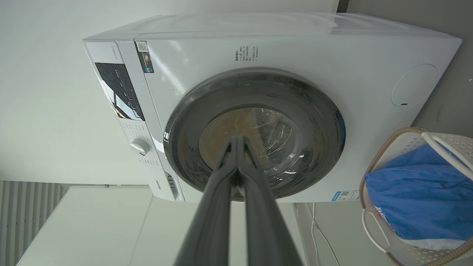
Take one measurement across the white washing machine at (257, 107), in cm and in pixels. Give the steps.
Physical size: about 81.7 cm
Edge pixels: (112, 107), (421, 107)
Size in pixels = 421 - 112 = 309 px
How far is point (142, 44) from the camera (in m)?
0.362
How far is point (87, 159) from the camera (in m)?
1.305
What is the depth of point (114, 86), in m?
0.431
